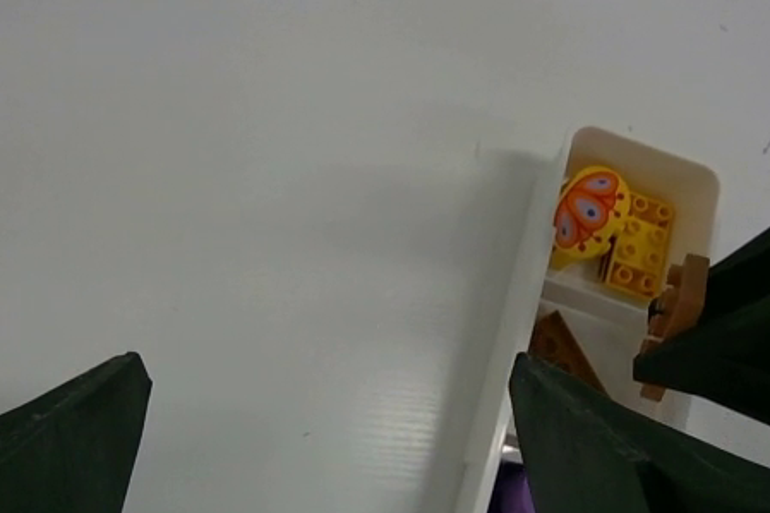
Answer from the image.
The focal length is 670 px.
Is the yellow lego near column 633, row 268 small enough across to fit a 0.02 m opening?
no

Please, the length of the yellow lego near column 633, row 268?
From one end to the other, the yellow lego near column 633, row 268 is roughly 0.063 m.

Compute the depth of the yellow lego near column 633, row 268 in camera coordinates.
The yellow lego near column 633, row 268 appears at a camera distance of 0.406 m.

